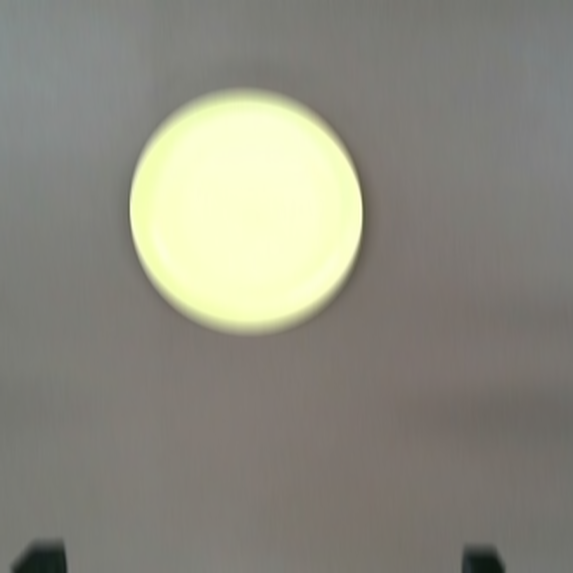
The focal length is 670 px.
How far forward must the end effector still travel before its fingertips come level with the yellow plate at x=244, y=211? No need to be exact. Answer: around 40cm
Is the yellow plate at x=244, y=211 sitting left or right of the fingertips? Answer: left
